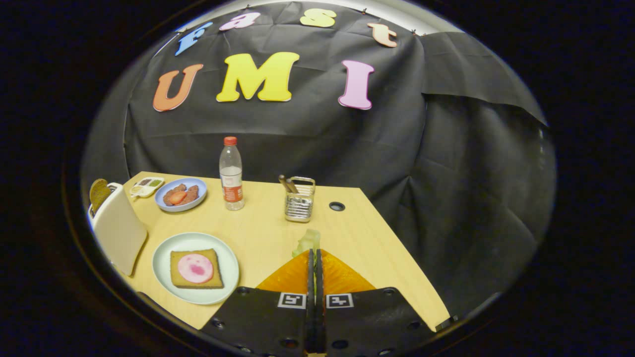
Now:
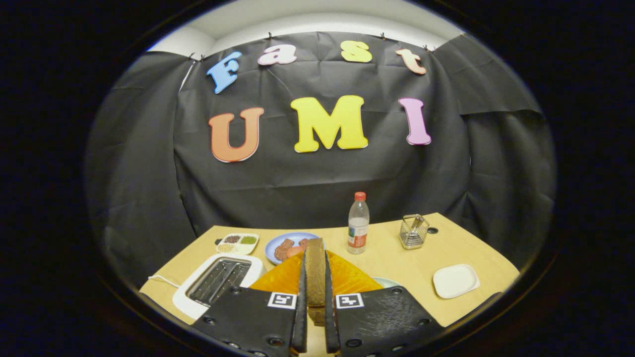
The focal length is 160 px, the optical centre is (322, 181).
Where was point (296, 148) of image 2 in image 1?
[218, 98]
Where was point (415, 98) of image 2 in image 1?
[366, 63]
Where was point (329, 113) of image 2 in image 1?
[258, 66]
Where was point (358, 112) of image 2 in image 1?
[289, 67]
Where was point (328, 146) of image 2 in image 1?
[248, 96]
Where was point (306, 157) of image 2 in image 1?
[226, 107]
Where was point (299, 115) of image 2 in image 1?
[228, 68]
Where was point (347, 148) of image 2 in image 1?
[267, 99]
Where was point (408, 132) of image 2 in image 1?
[342, 93]
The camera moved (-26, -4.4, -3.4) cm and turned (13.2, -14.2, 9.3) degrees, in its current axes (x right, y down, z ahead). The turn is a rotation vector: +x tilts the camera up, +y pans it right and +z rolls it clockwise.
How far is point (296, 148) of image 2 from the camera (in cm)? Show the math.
Match in image 1: (218, 98)
Lens distortion: too large to triangulate
Estimated depth ≈ 72.8 cm
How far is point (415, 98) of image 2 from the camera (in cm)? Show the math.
Match in image 1: (366, 63)
Lens distortion: too large to triangulate
Estimated depth ≈ 67.1 cm
